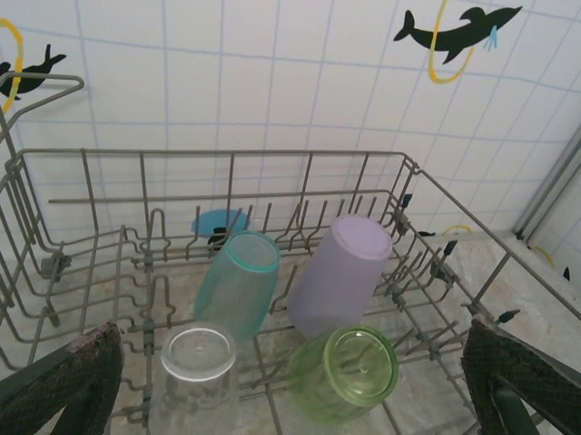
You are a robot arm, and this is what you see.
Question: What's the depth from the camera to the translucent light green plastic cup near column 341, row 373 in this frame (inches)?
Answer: 11.1 inches

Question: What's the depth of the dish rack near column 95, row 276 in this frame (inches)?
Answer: 18.1 inches

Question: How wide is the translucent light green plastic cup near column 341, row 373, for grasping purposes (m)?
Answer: 0.068 metres

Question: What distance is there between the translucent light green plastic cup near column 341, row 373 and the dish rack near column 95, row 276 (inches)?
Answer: 13.6 inches

